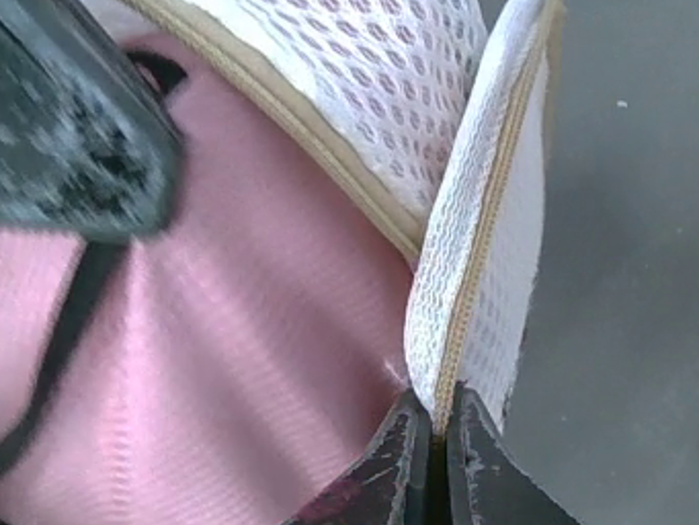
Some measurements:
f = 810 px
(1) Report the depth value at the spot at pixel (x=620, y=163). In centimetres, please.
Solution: 32.3 cm
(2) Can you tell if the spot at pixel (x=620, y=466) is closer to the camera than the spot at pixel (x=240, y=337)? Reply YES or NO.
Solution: NO
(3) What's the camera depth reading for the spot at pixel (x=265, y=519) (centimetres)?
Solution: 13.8 cm
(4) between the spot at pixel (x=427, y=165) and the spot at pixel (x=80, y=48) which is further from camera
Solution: The spot at pixel (x=427, y=165)
